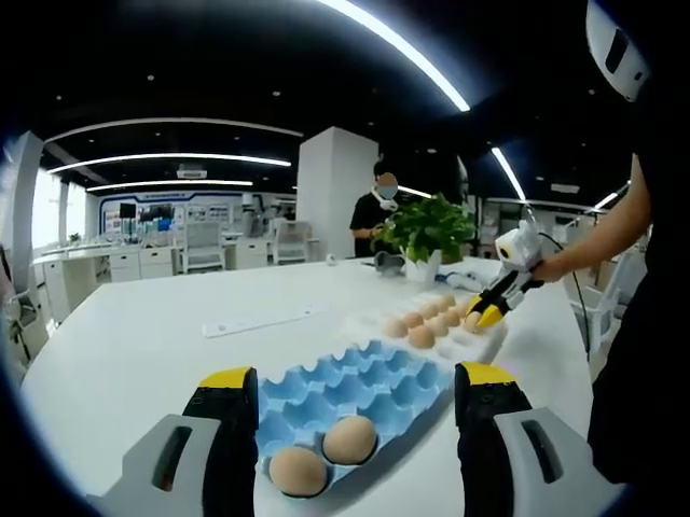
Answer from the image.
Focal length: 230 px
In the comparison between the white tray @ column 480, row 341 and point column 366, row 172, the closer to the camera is the white tray @ column 480, row 341.
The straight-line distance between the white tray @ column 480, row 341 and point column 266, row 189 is 6.741 meters.
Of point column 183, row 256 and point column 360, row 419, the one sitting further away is point column 183, row 256.
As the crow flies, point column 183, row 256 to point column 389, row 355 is 2.410 meters.
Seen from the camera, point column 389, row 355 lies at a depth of 0.294 meters.
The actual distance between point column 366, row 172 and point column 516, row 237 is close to 3.585 meters.
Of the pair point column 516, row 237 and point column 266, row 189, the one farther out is point column 266, row 189.
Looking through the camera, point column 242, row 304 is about 0.526 meters away.
